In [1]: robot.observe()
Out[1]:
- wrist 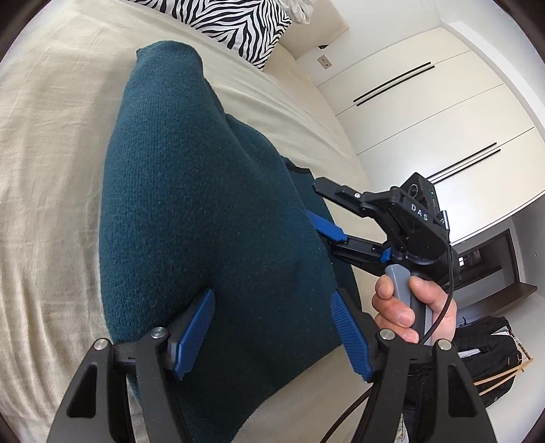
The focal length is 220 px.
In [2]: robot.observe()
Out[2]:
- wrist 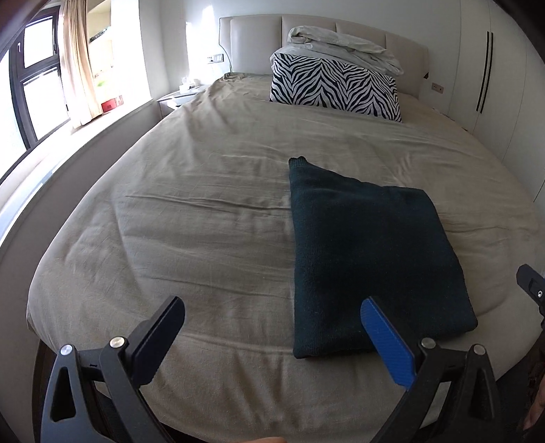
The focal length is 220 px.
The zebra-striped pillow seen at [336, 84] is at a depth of 76 centimeters.
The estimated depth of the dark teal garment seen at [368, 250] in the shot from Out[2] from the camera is 20 centimeters.
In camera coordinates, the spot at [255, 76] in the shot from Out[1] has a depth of 42 centimeters.
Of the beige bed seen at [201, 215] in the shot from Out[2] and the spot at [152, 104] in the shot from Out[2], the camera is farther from the spot at [152, 104] in the shot from Out[2].
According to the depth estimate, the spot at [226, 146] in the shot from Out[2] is 46 centimeters from the camera.
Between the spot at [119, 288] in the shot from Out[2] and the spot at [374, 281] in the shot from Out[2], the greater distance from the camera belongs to the spot at [119, 288] in the shot from Out[2].
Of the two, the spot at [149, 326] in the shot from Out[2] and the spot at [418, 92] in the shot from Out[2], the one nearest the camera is the spot at [149, 326] in the shot from Out[2].
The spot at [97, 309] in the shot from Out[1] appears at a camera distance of 8 centimeters.
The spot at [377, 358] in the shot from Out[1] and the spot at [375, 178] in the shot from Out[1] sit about 183 centimeters from each other.
